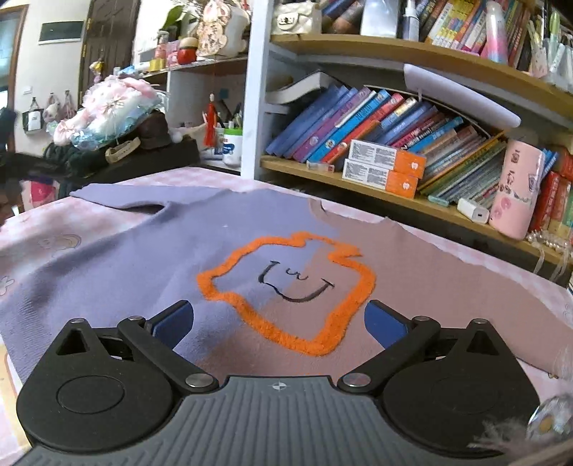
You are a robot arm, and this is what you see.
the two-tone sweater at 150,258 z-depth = 0.25 metres
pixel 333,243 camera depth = 0.30 metres
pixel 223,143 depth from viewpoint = 0.67 metres
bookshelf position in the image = 394,194
